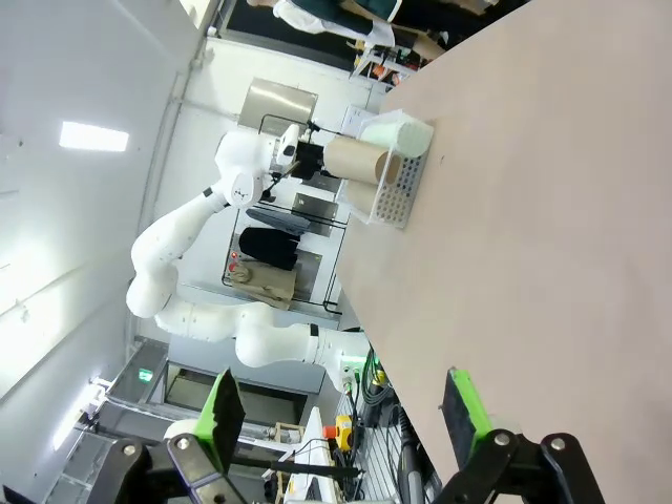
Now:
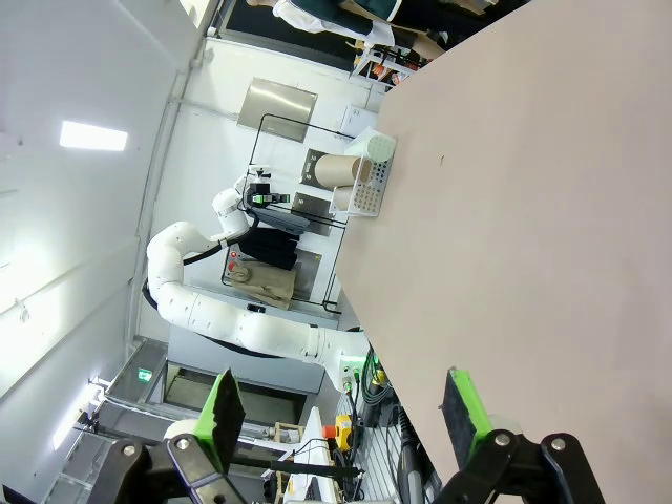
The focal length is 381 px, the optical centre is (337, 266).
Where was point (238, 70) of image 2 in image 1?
[239, 71]
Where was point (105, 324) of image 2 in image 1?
[106, 325]
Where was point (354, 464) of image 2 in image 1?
[354, 464]
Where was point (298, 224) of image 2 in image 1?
[298, 224]
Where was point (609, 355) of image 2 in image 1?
[608, 355]
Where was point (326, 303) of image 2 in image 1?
[326, 304]
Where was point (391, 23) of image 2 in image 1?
[391, 23]
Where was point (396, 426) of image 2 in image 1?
[396, 426]
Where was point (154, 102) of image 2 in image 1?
[155, 102]
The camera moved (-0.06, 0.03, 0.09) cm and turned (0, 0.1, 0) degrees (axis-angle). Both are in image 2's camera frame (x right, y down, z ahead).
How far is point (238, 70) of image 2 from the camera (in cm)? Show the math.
Match in image 1: (239, 71)
Lens distortion: too large to triangulate
Depth by eye ≈ 369.4 cm
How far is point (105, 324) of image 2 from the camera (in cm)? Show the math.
Match in image 1: (106, 325)
Lens distortion: too large to triangulate
Depth by eye ≈ 328.4 cm
